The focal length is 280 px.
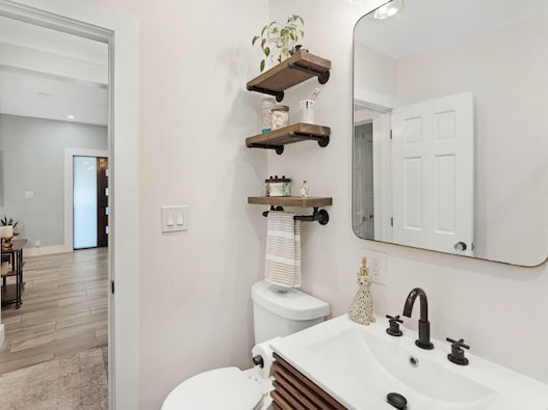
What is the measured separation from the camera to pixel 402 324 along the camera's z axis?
3.45ft

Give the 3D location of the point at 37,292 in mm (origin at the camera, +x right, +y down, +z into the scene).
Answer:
(-3011, 1116, 3474)

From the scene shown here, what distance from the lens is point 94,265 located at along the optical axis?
4758 mm

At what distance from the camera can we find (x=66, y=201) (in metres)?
5.41

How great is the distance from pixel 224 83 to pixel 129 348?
54.7 inches

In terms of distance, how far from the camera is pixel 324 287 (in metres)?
1.38

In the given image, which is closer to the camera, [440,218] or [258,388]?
[440,218]

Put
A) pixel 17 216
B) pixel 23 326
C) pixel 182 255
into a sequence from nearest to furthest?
pixel 182 255 → pixel 23 326 → pixel 17 216

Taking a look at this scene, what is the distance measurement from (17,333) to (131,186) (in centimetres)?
254

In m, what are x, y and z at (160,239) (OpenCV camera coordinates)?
(-0.55, 0.17, 1.33)

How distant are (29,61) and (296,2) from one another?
7.92 feet

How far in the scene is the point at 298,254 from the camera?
4.54ft

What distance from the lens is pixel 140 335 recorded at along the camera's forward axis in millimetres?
1279

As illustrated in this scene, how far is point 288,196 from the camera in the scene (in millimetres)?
1480

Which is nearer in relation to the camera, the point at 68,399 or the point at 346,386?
the point at 346,386

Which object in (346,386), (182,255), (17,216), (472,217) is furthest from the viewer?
(17,216)

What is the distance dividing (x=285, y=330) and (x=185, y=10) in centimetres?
163

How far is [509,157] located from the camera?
2.65 feet

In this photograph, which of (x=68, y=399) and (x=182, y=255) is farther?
(x=68, y=399)

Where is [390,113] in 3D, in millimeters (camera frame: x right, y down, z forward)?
(446, -351, 1104)

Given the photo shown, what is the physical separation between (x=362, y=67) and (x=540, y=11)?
55 centimetres

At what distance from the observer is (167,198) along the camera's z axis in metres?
1.35

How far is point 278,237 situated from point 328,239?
0.25 m
